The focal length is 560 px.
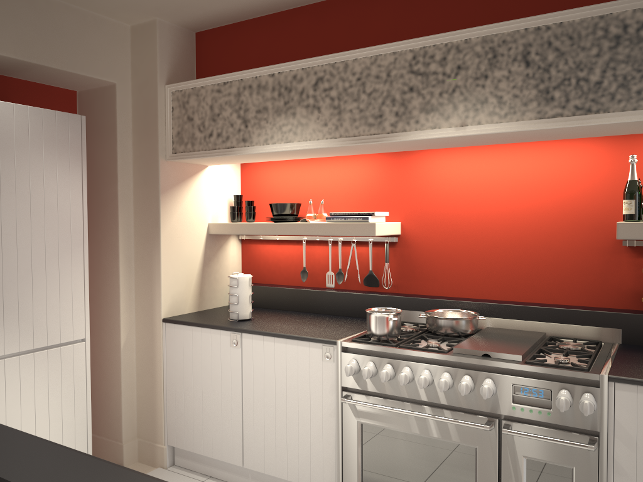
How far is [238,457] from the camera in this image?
3.42 m

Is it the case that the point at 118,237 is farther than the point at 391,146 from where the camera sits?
Yes

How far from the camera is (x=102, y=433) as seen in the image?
3.92 meters

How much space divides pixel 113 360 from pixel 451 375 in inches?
93.1

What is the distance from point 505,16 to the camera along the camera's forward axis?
2.83 m

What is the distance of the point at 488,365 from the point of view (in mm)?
2584

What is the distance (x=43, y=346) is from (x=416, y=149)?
7.60 feet

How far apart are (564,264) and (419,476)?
1426 mm

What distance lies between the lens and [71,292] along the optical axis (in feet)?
10.3

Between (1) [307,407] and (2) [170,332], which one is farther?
(2) [170,332]

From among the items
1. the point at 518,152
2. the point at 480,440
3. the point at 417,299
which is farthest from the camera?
the point at 417,299

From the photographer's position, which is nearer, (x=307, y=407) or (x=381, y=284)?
(x=307, y=407)

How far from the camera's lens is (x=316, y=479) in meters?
3.12

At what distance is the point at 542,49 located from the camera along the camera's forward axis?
98.0 inches

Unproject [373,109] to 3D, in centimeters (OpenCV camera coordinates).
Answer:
(27, -68, 294)

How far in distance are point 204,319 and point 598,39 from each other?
272cm

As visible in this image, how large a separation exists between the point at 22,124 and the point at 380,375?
88.4 inches

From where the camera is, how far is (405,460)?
2.84m

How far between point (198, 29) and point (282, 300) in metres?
2.01

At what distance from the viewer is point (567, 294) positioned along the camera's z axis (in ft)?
10.4

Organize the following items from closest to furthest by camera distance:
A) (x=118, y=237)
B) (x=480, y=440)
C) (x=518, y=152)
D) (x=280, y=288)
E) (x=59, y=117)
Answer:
(x=480, y=440) → (x=59, y=117) → (x=518, y=152) → (x=118, y=237) → (x=280, y=288)

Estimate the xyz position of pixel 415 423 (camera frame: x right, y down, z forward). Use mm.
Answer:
(469, 929, 2785)

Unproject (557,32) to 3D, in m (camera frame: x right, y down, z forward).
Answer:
(1.04, -0.91, 2.45)
